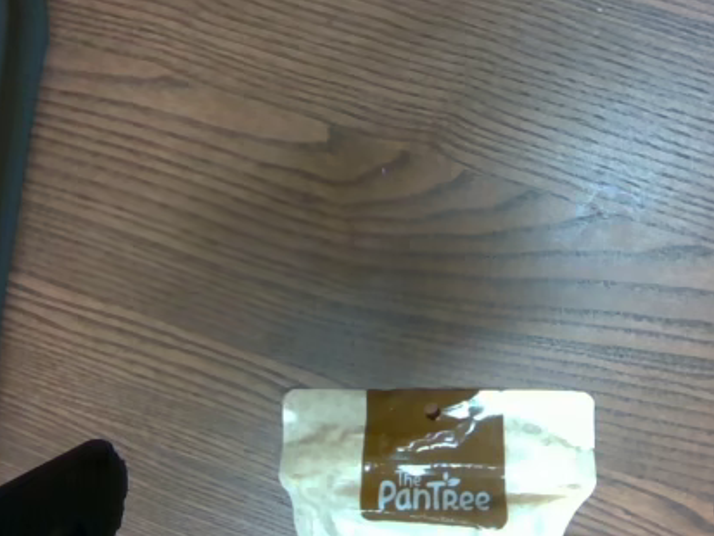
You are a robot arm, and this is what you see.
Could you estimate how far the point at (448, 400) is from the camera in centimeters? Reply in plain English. From where the picture was taken, the point at (448, 400) is about 27.9 centimetres away.
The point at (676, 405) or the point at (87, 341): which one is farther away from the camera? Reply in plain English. From the camera's viewpoint, the farther of the point at (676, 405) and the point at (87, 341) is the point at (87, 341).
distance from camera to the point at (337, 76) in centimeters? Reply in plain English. Relative to the camera, the point at (337, 76) sits at a depth of 26.6 centimetres.
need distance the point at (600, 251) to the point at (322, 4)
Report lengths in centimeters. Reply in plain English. Straight-line distance, the point at (600, 251) to the point at (322, 4): 17.3 centimetres.
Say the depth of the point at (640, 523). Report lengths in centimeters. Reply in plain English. The picture puts the point at (640, 523) at a depth of 27.3 centimetres.
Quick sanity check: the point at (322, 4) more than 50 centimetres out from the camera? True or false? False
